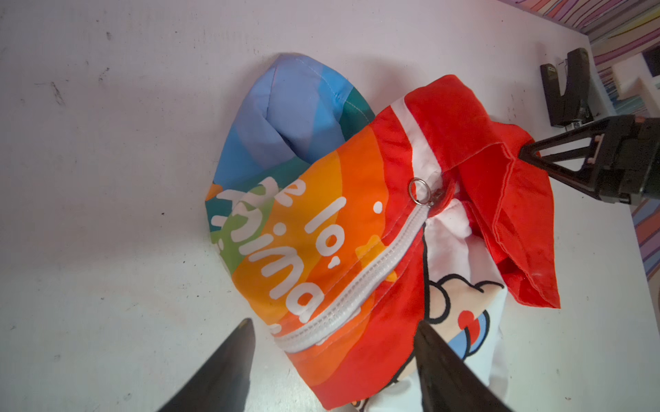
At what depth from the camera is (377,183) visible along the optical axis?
158mm

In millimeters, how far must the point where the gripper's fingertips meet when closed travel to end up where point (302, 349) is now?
59

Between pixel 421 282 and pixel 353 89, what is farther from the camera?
pixel 353 89

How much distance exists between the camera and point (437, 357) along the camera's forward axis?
0.242ft

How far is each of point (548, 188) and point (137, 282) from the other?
1.429 feet

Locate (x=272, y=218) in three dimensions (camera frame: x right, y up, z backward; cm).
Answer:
(-3.3, -0.9, -13.1)

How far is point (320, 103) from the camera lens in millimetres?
197

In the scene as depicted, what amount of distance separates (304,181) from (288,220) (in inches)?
0.94

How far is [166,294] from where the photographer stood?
0.160 m

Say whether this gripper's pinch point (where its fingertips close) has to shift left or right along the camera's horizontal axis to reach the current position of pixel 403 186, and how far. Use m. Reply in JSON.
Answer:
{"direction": "right", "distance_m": 0.056}

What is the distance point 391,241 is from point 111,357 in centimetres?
19.2

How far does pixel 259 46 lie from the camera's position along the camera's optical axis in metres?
0.211

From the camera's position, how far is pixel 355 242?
0.146 metres

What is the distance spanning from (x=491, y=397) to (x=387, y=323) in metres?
0.086

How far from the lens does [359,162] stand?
15.7 centimetres

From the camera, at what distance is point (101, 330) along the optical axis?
0.476 ft

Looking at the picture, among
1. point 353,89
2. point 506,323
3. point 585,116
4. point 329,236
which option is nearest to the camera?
point 329,236

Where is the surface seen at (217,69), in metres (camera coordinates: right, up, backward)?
(-0.095, 0.105, -0.195)

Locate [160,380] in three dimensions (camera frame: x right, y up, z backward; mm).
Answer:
(-112, -110, -152)

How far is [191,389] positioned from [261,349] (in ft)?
0.422

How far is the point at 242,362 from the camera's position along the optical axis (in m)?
0.083

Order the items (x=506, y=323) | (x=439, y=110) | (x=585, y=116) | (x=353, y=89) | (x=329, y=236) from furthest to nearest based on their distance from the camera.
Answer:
1. (x=585, y=116)
2. (x=506, y=323)
3. (x=353, y=89)
4. (x=439, y=110)
5. (x=329, y=236)

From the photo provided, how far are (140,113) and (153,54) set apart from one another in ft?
0.154

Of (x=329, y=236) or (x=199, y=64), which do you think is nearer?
(x=329, y=236)

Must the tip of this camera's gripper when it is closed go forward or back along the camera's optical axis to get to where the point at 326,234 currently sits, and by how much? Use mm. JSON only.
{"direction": "forward", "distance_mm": 42}

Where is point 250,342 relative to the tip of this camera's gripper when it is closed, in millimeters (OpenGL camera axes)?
(-31, -1, 5)

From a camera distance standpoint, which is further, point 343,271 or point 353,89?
point 353,89
